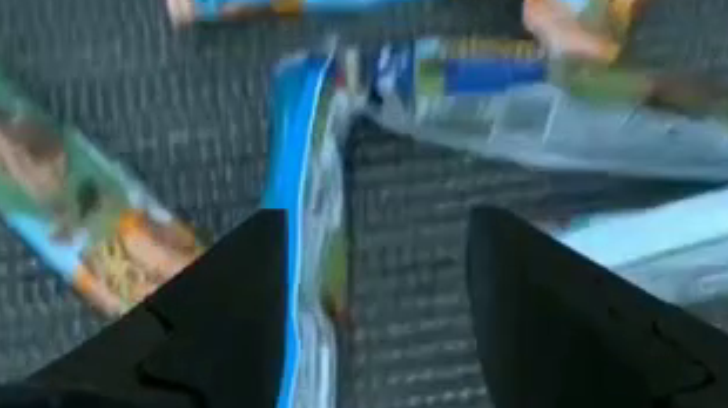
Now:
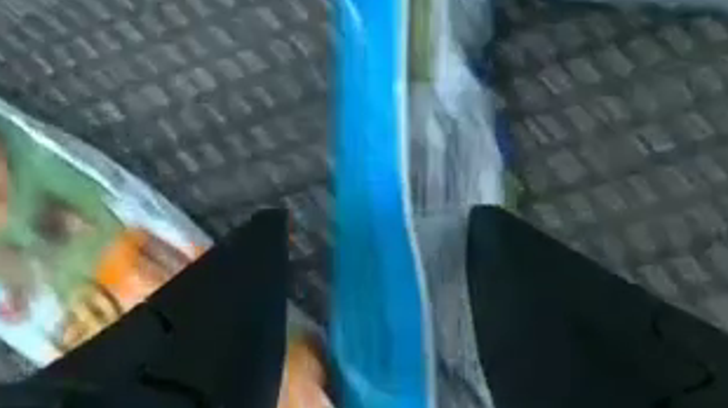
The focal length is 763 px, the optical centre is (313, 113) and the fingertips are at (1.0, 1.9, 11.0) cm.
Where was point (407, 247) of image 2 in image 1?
[294, 230]
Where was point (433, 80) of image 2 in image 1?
[320, 159]
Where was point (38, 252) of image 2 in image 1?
[81, 210]
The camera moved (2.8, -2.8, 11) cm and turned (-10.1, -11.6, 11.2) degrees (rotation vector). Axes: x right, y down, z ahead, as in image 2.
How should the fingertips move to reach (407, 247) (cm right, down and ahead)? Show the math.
In image 1: (294, 230)
Lens distortion: small
Corrected for the turn = (294, 230) rotated by (10.1, 11.6, -11.2) degrees = (459, 82)
Shift in y = 82 - 247 = -165 px
Pixels from centre = 82 - 113 = -31 px
Depth = (focal length × move down - pixels from centre × move ahead) / shift = (763 × (-2.8) - (-31) × 11) / (-165) = (-2136.4 - (-341)) / (-165) = -1795.4 / (-165) = 10.9 cm
Right of the camera = (x - centre x) × depth / focal length = (407 - 313) × 10.9 / 763 = 1.3 cm
Down from the camera = (y - centre y) × depth / focal length = (247 - 113) × 10.9 / 763 = 1.9 cm
From the fingertips = (right, down, depth) - fingertips = (1.3, 1.9, 10.9) - (1.0, 1.9, 11.0) = (0.3, 0.0, -0.1) cm
Between the fingers? yes
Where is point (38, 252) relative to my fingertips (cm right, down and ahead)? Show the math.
In image 1: (81, 210)
Lens distortion: small
Corrected for the turn = (81, 210) rotated by (10.1, 11.6, -11.2) degrees = (252, 101)
Shift in x = 252 - 38 = 214 px
Pixels from centre = 252 - 313 = -61 px
Depth = (focal length × move right - pixels from centre × move ahead) / shift = (763 × 2.8 - (-61) × 11) / 214 = (2136.4 - (-671)) / 214 = 2807.4 / 214 = 13.1 cm
Right of the camera = (x - centre x) × depth / focal length = (38 - 313) × 13.1 / 763 = -4.7 cm
Down from the camera = (y - centre y) × depth / focal length = (252 - 113) × 13.1 / 763 = 2.4 cm
From the fingertips = (right, down, depth) - fingertips = (-4.7, 2.4, 13.1) - (1.0, 1.9, 11.0) = (-5.7, 0.5, 2.1) cm
Between the fingers? no
